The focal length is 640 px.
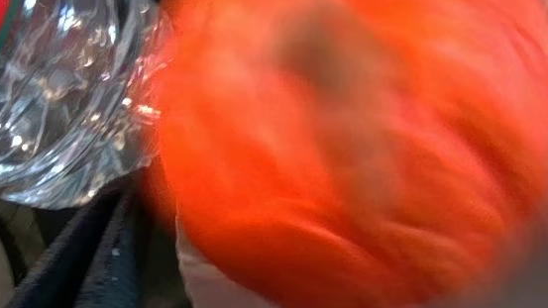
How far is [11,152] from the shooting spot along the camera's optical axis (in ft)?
0.481

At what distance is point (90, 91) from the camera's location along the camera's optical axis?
15.2 cm

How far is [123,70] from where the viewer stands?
0.518 ft

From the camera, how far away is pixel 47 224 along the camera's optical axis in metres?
0.194

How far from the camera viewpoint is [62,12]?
5.45 inches

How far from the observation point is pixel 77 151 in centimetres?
15.9

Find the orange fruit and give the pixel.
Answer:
[351,106]

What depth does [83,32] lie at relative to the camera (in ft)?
0.476

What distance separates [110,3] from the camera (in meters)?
0.154

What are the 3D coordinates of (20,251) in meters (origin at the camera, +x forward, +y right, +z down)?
(0.197, -0.077, 0.030)
